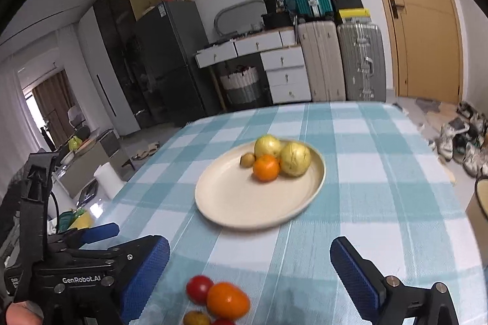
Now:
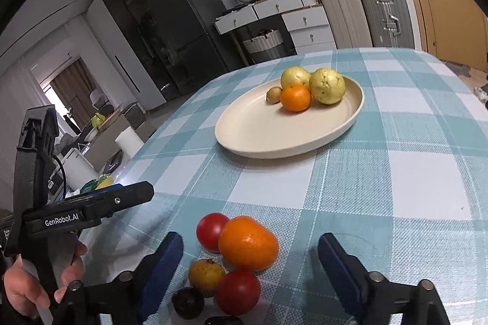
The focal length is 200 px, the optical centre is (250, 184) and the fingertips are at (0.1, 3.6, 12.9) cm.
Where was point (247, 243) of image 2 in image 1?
[228, 303]
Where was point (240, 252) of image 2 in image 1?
[223, 309]
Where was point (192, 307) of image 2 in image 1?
out of view
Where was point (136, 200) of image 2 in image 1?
[143, 255]
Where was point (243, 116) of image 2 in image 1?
[219, 180]
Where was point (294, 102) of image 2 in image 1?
[264, 173]
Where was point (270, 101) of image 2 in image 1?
[243, 165]
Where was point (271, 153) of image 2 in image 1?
[243, 226]
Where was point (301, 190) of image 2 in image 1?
[267, 258]
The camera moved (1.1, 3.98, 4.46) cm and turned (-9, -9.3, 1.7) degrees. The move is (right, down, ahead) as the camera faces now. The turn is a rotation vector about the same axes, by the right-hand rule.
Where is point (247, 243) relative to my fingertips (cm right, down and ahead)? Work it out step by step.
Match in image 1: (228, 303)
Lens distortion: too large to triangulate
Depth by eye ≈ 11.2 cm
Right of the camera = (x - centre x) * depth / focal length = (247 - 250) * 11.2 / 200 = -0.2 cm
Down from the camera = (y - centre y) * depth / focal length = (243 - 184) * 11.2 / 200 = 3.3 cm
Offset = (right, down, depth) - fingertips = (-0.2, 3.3, 11.2) - (0.1, 3.6, 12.9) = (-0.3, -0.3, -1.7) cm
Between the fingers? yes
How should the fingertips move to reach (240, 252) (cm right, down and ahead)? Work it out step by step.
Match in image 1: (223, 309)
Lens distortion: too large to triangulate
Depth by eye ≈ 11.2 cm
Right of the camera ≈ -0.6 cm
Down from the camera ≈ 4.0 cm
Offset = (right, down, depth) - fingertips = (-0.6, 4.0, 11.2) - (0.1, 3.6, 12.9) = (-0.7, 0.4, -1.7) cm
Between the fingers? yes
